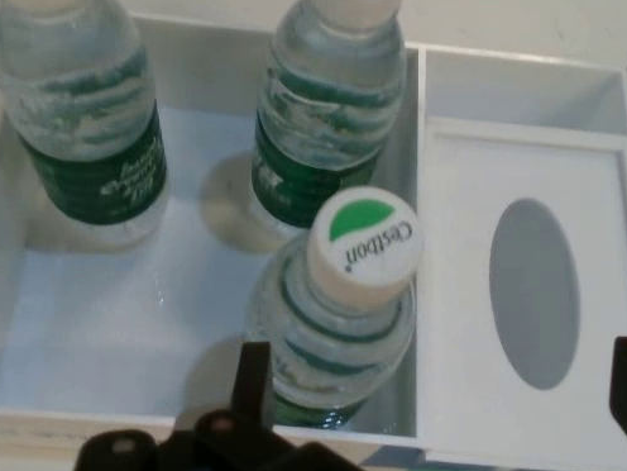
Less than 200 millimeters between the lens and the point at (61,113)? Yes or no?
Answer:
No
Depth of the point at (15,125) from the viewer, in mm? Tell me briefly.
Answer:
The camera is 306 millimeters from the point at (15,125).
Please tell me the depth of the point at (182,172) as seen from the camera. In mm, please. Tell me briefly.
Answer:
Estimated at 424 millimeters.
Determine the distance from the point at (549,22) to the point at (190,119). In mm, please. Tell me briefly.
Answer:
Estimated: 241 millimeters.
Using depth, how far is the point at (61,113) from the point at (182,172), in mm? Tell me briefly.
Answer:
~138 millimeters
